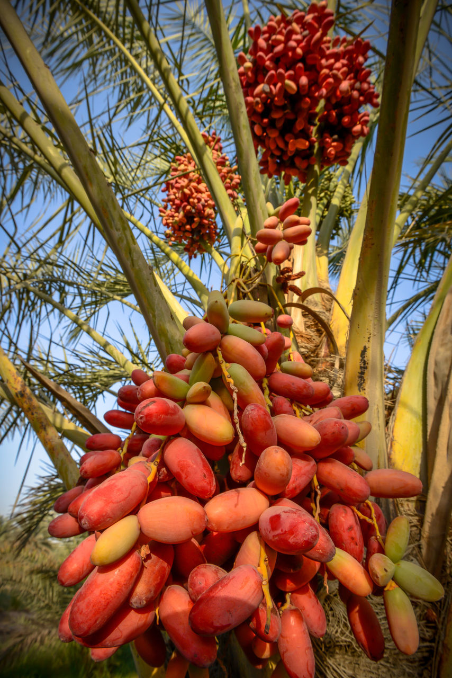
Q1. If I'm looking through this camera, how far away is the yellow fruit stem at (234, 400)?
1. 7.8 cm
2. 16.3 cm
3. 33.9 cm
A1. 3

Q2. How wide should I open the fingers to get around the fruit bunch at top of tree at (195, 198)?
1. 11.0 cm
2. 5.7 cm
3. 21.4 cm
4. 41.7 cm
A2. 3

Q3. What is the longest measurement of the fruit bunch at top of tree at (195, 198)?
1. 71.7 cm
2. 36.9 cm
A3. 2

